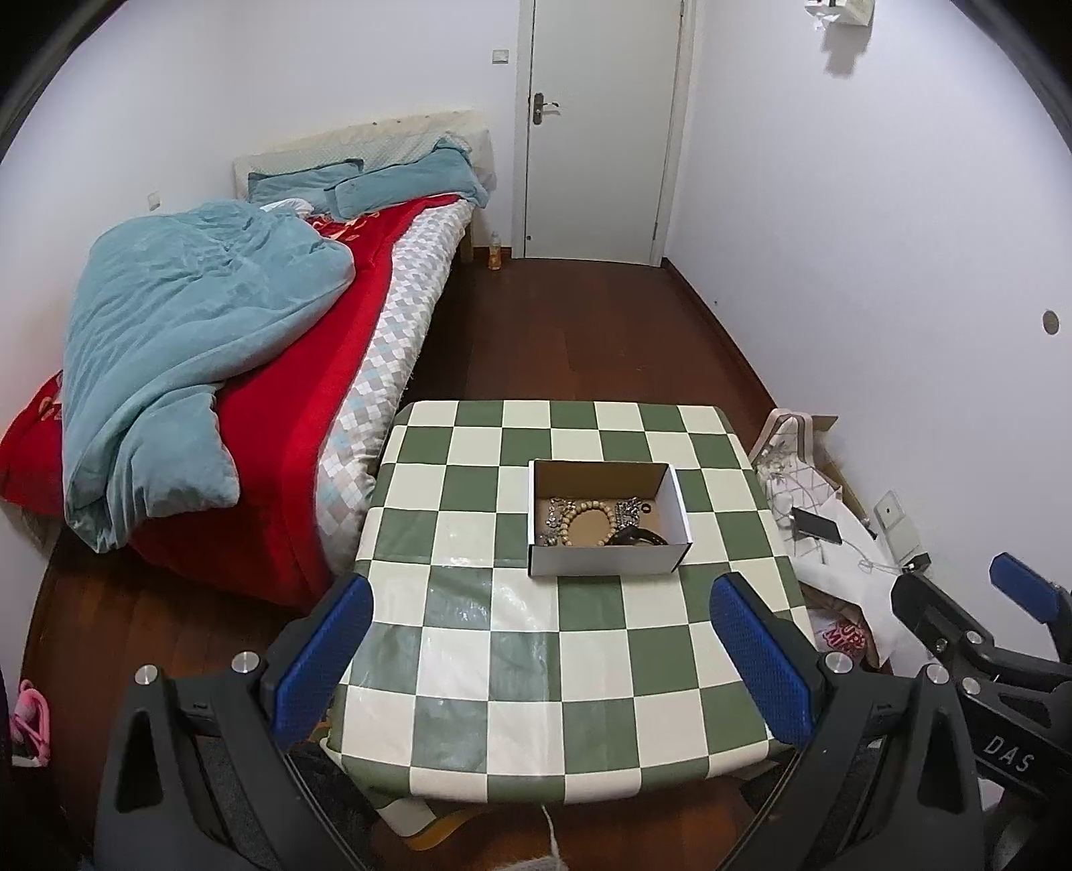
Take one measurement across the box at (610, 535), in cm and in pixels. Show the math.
Actual size ≈ 13.2 cm
Edge pixels: (610, 462), (610, 575)
Size in the image = 575 − 462 = 113 px
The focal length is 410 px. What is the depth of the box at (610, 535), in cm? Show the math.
Distance from the camera = focal length × actual size ÷ size in the image = 410 × 13.2 ÷ 113 = 47.9 cm
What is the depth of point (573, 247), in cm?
215.1
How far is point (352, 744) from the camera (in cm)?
29.4
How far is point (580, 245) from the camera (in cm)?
214.6
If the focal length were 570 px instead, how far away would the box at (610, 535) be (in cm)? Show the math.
Distance from the camera = focal length × actual size ÷ size in the image = 570 × 13.2 ÷ 113 = 66.6 cm
